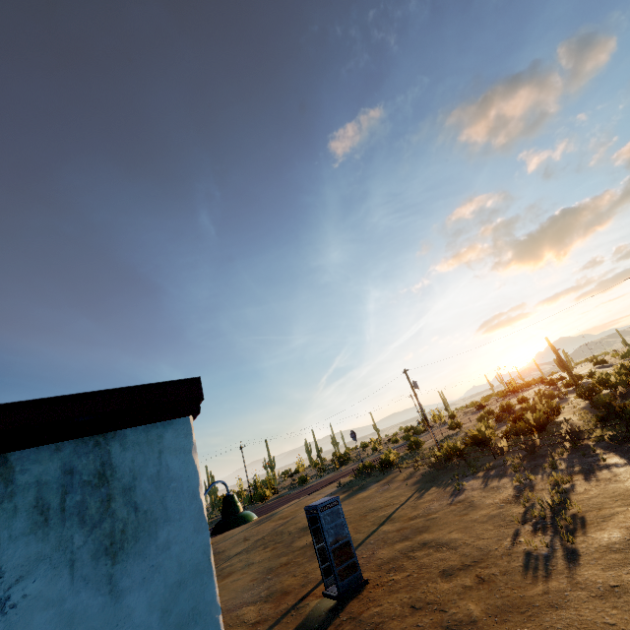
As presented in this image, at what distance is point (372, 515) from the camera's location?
60.7ft

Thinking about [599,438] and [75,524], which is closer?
[75,524]

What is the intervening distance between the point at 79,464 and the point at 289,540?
2173cm

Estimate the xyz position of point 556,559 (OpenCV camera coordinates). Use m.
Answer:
(6.32, 6.39, 8.23)

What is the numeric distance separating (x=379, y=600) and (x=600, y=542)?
6.16 m

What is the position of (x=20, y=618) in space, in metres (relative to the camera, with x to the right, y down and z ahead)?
(-1.41, 1.46, 1.51)

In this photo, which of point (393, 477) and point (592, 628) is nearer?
point (592, 628)

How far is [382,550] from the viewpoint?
12.8 m

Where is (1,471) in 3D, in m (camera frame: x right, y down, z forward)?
(-1.71, 0.85, 1.72)

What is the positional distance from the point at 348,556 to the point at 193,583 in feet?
36.7

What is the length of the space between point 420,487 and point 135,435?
23.4 metres

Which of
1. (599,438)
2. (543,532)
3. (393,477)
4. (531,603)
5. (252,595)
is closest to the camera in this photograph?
(531,603)

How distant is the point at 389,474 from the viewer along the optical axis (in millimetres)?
30078

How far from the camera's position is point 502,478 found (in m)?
16.9

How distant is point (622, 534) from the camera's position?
8.26m

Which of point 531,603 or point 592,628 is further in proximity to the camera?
point 531,603

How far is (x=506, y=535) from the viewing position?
10.6 meters

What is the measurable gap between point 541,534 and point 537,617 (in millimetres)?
4150

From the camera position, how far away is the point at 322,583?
38.9 feet

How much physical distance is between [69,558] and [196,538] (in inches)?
25.6

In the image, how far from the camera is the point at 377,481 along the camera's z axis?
1131 inches

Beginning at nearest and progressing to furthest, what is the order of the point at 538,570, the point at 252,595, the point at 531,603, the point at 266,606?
the point at 531,603 → the point at 538,570 → the point at 266,606 → the point at 252,595

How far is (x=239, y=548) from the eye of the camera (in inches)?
856
